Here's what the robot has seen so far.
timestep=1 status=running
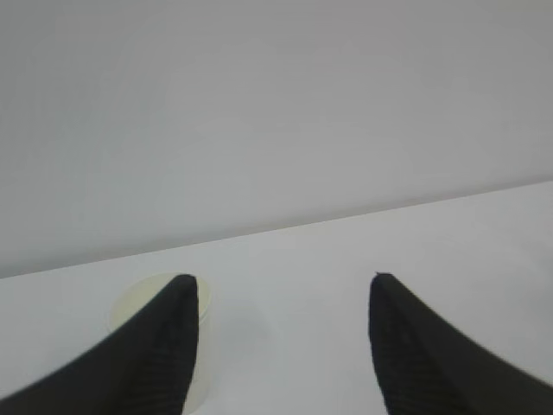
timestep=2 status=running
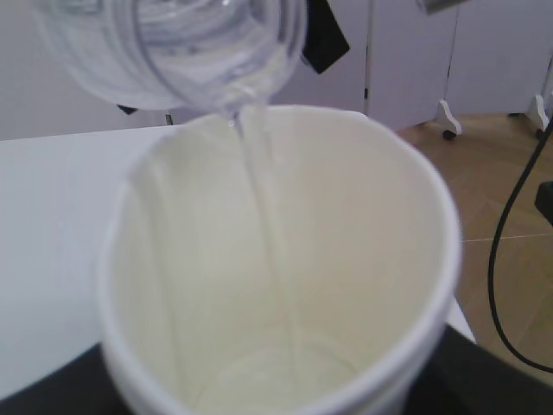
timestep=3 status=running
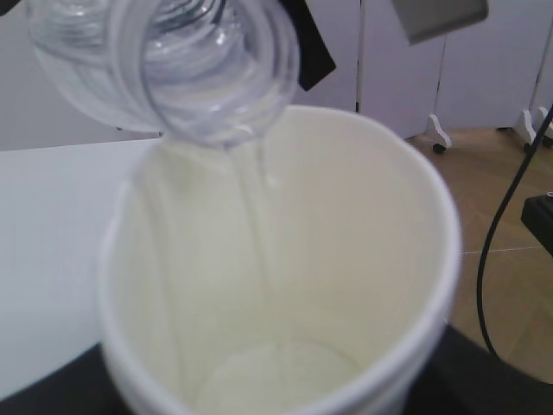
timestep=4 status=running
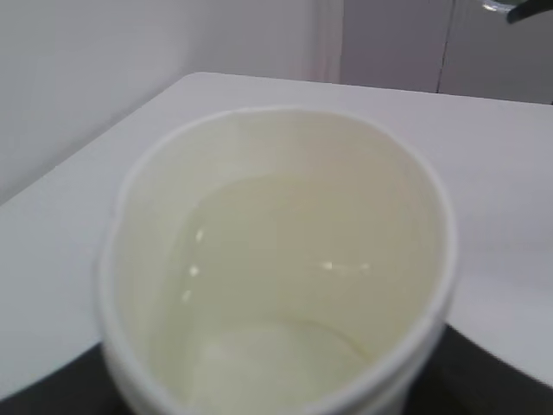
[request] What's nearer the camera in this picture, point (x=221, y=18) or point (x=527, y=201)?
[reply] point (x=527, y=201)
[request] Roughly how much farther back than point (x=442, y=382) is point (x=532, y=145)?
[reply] 40.7 centimetres
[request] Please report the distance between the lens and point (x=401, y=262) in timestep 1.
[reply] 48.3 centimetres
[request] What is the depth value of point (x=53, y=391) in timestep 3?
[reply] 6.7 centimetres
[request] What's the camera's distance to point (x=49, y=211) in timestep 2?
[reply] 43.1 centimetres
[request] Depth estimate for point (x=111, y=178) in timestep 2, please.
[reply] 47.6 centimetres
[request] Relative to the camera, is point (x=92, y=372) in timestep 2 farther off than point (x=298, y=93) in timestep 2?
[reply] no
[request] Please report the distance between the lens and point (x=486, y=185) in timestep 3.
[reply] 176.2 centimetres
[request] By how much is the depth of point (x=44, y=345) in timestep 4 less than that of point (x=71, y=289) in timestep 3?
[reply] 6.7 centimetres
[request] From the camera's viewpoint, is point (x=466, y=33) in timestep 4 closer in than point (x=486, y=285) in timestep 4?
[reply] no
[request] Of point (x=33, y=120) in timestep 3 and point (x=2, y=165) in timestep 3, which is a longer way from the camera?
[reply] point (x=33, y=120) in timestep 3
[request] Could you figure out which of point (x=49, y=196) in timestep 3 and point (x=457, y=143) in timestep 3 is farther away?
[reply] point (x=457, y=143) in timestep 3
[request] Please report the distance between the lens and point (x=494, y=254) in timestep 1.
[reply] 49.4 centimetres
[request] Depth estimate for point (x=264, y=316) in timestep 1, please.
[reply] 40.7 centimetres
